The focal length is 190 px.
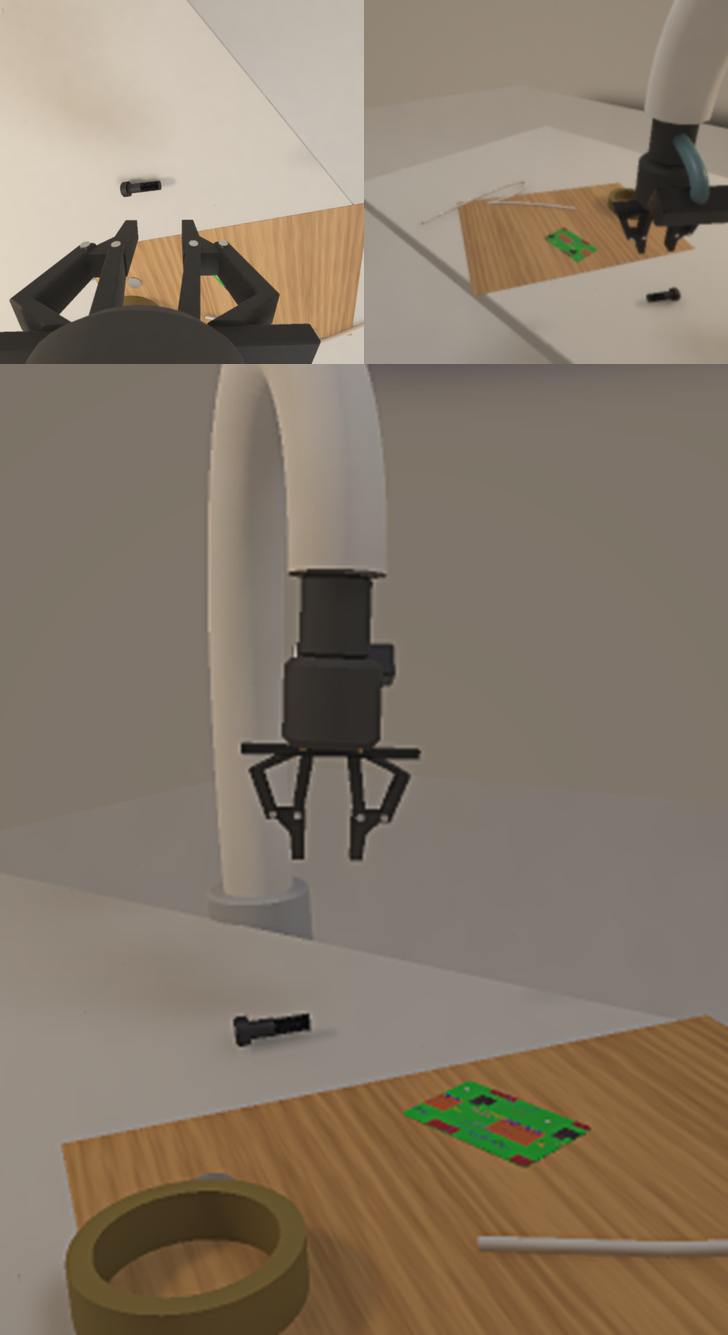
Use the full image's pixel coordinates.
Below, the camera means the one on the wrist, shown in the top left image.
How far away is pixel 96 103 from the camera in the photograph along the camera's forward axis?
7.89 inches

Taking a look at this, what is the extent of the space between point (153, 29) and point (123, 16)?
0.093 feet

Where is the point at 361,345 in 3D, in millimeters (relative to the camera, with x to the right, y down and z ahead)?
(321, 291, 336)

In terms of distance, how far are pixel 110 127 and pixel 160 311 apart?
204 millimetres

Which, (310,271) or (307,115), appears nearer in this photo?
(310,271)

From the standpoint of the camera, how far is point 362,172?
1.056m

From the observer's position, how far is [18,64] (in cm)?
19.1

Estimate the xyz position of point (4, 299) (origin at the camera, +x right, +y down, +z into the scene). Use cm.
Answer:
(-33.0, 21.9, 35.1)

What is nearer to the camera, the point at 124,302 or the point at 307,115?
the point at 124,302

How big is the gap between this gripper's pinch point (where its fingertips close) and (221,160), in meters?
0.125

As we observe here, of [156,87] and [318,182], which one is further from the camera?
[318,182]

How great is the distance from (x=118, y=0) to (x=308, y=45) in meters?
1.024

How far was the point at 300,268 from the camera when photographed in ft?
0.896

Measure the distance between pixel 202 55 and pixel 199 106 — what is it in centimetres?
4.4

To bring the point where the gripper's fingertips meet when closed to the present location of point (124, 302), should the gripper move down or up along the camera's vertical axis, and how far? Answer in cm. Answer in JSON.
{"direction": "down", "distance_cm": 16.9}

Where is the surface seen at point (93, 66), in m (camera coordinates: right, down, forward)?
(-0.087, -0.115, 0.187)

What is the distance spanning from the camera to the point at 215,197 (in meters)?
0.237

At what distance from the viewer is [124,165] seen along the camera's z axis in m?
0.227

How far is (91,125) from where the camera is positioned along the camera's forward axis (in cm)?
21.0

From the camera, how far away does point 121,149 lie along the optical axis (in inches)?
8.63

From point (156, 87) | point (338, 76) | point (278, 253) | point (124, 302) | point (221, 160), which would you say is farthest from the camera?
point (338, 76)

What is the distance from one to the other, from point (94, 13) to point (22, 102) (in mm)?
121

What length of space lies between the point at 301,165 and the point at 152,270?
0.254m

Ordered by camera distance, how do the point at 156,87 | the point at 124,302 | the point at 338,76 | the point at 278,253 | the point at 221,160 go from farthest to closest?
the point at 338,76 > the point at 124,302 > the point at 278,253 > the point at 221,160 > the point at 156,87

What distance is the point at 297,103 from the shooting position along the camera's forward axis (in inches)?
36.90

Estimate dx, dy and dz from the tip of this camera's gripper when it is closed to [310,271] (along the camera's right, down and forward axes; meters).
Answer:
(0.202, 0.099, 0.151)
